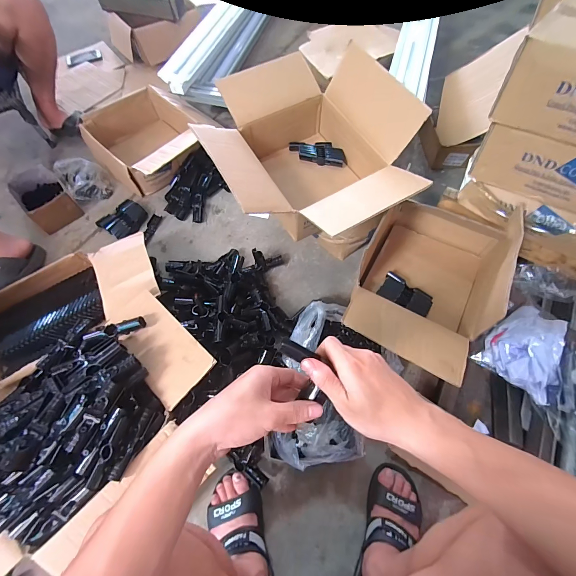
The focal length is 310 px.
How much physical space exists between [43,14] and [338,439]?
4.585 feet

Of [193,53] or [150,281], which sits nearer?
[150,281]

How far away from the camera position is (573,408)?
2.003 feet

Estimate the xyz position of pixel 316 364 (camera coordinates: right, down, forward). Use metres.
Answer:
(0.031, 0.083, 0.333)

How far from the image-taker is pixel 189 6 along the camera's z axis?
53.13 inches

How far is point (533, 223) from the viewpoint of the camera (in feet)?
2.25

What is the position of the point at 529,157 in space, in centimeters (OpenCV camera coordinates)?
(47.2, -25.4, 60.1)

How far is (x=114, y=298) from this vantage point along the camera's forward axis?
2.450 feet

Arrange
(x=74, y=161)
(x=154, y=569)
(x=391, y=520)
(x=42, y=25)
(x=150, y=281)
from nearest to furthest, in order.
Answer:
(x=154, y=569) → (x=391, y=520) → (x=150, y=281) → (x=42, y=25) → (x=74, y=161)

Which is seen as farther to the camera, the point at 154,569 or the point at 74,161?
the point at 74,161

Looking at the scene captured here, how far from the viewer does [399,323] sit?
2.219ft

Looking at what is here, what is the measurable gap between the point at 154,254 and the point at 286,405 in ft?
2.55

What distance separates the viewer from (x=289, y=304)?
0.87 m

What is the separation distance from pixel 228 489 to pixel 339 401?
0.49 meters

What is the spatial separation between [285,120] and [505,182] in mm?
574

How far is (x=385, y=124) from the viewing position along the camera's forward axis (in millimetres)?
747

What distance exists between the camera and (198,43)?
1082mm

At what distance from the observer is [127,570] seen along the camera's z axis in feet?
0.81

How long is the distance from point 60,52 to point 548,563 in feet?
7.16

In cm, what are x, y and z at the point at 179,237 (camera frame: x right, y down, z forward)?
(-35.0, -16.4, 99.3)

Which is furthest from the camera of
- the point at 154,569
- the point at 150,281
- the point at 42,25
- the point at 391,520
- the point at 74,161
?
the point at 74,161

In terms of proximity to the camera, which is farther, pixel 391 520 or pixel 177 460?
pixel 391 520

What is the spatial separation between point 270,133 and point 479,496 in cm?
89.7
